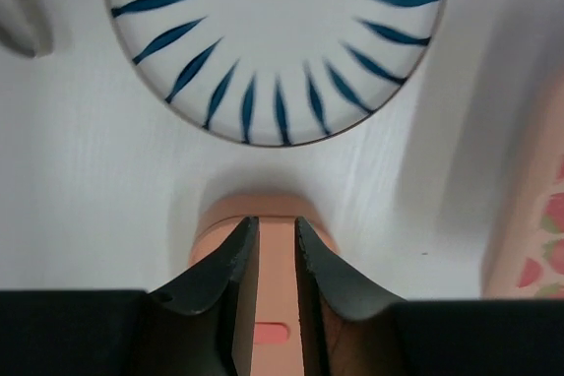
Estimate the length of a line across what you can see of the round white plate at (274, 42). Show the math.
Actual span ≈ 19.3 cm
Edge pixels: (121, 43), (428, 43)
Span in pixels = 428 - 121 = 307 px
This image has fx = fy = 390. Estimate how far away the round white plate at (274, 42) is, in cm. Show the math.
Depth = focal length * actual span / span in pixels = 390 * 19.3 / 307 = 24.5 cm
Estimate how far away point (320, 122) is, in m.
0.264
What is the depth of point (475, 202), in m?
0.307
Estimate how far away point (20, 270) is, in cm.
29.6
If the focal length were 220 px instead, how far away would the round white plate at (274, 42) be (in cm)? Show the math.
Depth = focal length * actual span / span in pixels = 220 * 19.3 / 307 = 13.8 cm
